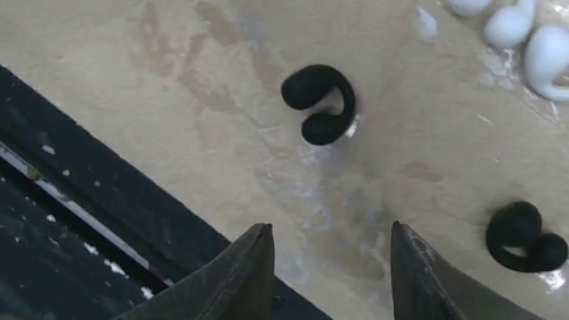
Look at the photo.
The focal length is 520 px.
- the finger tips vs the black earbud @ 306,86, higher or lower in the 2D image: lower
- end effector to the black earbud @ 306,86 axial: 5 cm
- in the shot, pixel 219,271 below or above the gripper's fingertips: below
